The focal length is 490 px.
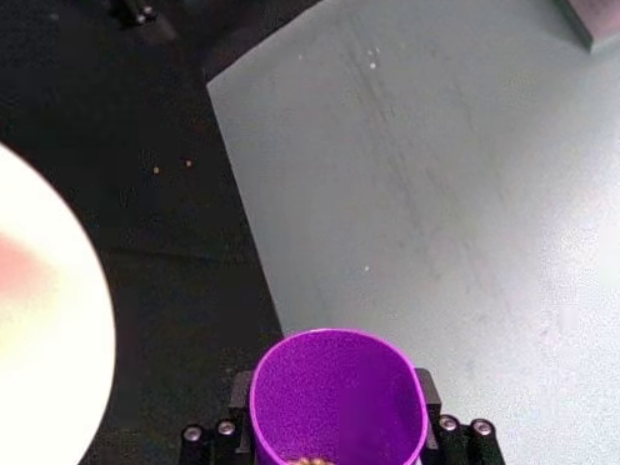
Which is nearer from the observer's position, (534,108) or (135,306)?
(135,306)

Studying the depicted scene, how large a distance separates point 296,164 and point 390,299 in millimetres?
286

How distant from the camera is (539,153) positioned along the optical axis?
0.728 meters

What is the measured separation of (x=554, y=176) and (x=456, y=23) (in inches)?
11.74

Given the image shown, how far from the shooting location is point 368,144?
0.827 m

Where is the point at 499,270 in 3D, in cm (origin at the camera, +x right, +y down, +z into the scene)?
(27.7, 5.5, 72.8)

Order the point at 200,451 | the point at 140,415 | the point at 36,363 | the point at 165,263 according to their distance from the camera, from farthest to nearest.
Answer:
1. the point at 165,263
2. the point at 140,415
3. the point at 36,363
4. the point at 200,451

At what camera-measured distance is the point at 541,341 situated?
0.698 metres

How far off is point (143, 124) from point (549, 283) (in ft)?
1.907

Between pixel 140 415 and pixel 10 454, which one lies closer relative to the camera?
pixel 10 454

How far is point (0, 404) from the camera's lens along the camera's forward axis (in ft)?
0.610

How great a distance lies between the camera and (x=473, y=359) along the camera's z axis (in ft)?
2.387

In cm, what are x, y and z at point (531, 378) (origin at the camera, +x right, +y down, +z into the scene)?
(30.7, 20.2, 69.7)

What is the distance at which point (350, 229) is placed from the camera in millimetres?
820

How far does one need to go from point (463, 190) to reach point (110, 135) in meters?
0.546

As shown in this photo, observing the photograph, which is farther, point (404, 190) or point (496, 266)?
point (404, 190)

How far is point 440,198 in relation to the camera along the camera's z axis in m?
0.772

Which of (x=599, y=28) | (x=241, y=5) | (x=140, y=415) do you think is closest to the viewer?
(x=140, y=415)

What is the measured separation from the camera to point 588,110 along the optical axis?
2.332 ft

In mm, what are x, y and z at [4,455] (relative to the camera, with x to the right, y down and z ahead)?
(-103, 75, 166)

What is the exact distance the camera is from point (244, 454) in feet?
0.442

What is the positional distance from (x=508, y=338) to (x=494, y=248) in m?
0.130

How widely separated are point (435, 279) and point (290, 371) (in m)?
0.631
